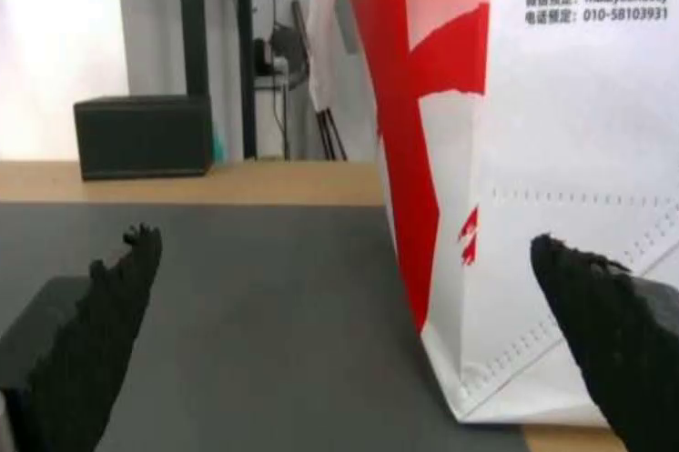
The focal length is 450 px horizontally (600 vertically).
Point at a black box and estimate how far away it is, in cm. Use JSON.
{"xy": [129, 135], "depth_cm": 71.2}
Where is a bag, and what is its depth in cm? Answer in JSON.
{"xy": [557, 55], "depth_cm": 19.5}
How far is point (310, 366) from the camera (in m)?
0.323
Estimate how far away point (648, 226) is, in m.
0.199
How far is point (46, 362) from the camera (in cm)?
7.6
